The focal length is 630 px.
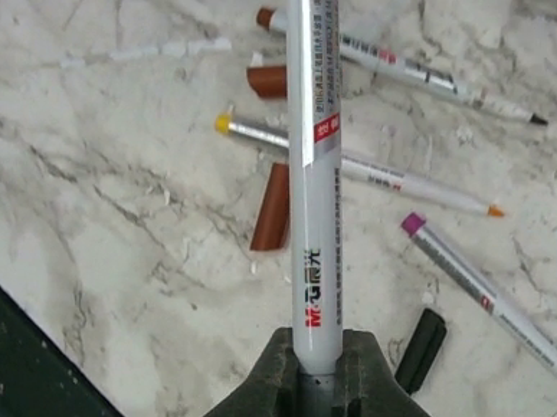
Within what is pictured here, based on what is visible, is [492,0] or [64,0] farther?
[64,0]

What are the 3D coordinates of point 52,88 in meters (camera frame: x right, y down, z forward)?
(-0.111, -0.059, 0.331)

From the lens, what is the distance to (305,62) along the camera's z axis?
0.401 ft

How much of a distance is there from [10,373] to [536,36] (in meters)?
0.30

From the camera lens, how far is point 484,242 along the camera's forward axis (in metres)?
0.26

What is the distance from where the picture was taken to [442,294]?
0.887ft

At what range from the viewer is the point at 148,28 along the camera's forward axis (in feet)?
1.03

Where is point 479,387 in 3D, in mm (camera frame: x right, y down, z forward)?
(90, 80, 264)

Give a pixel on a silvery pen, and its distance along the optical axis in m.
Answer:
[315,157], 0.120 m

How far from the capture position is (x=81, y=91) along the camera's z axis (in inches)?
12.83

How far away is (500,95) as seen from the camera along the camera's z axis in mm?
263

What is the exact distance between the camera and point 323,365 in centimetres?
11.6

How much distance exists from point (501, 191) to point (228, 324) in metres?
0.14

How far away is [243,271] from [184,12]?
0.410ft

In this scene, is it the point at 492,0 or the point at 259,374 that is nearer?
the point at 259,374

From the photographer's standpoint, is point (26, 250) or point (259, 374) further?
point (26, 250)

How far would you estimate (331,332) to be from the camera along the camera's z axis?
11.8cm

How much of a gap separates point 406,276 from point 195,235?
4.07 inches
